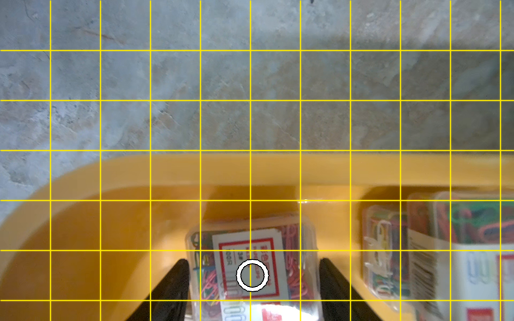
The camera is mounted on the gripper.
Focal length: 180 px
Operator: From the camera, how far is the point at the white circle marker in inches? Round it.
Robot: 4 inches
